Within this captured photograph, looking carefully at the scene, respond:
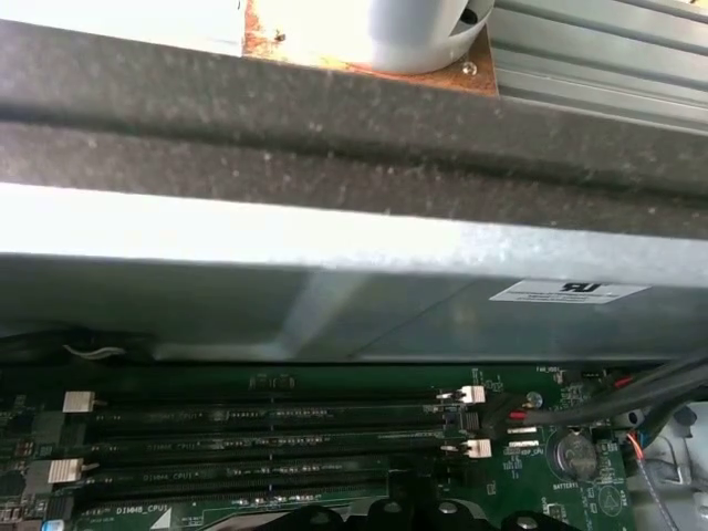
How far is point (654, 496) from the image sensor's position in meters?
0.18

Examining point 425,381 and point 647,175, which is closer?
point 647,175

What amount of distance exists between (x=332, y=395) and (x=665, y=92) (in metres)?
0.32

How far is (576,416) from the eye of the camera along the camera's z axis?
15.0 centimetres

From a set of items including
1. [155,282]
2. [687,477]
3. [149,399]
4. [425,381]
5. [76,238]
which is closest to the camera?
[76,238]

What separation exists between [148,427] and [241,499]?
0.140ft

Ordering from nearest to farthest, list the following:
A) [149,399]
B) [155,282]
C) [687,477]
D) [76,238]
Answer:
[76,238]
[155,282]
[149,399]
[687,477]

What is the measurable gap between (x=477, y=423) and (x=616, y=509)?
0.291 feet

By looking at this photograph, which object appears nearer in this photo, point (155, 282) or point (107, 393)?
point (155, 282)

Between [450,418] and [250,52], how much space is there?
0.21m

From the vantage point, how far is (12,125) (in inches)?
1.25

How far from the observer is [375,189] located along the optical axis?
38 millimetres

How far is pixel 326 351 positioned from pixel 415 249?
0.404ft

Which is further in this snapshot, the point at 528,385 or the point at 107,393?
the point at 528,385

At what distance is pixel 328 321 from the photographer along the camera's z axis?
0.381ft

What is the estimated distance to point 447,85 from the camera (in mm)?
257

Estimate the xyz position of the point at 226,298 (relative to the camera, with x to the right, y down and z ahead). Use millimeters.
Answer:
(-30, 6, 104)

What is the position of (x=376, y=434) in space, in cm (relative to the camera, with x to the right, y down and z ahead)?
(0.9, 6.6, 17.6)

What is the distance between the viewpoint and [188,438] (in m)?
0.16

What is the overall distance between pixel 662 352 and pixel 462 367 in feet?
0.31

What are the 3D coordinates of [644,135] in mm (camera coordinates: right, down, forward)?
(31, -15, 47)

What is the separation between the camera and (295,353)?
0.16m

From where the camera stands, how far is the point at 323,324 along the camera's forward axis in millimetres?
119
